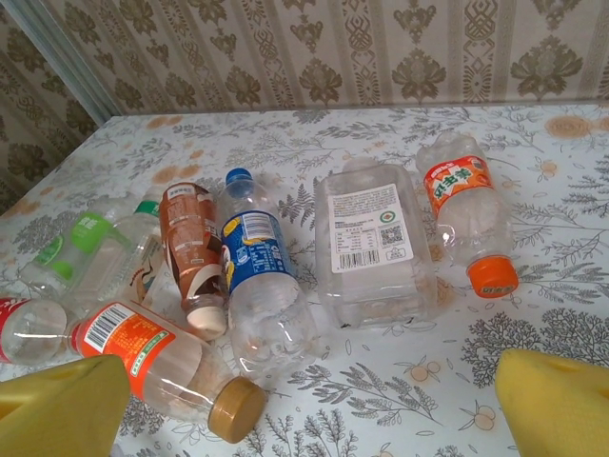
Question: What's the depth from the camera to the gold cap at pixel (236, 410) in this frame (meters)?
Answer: About 0.239 meters from the camera.

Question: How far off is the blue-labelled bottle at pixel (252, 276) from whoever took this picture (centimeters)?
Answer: Roughly 28.5 centimeters from the viewpoint.

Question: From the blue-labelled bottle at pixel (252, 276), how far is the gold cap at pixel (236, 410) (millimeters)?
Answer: They're about 93 millimeters apart.

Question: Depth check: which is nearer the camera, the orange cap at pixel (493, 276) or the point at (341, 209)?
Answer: The orange cap at pixel (493, 276), it seems.

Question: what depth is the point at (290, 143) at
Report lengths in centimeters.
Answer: 49.9 centimeters or so.

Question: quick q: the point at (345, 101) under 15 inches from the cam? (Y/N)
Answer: N.

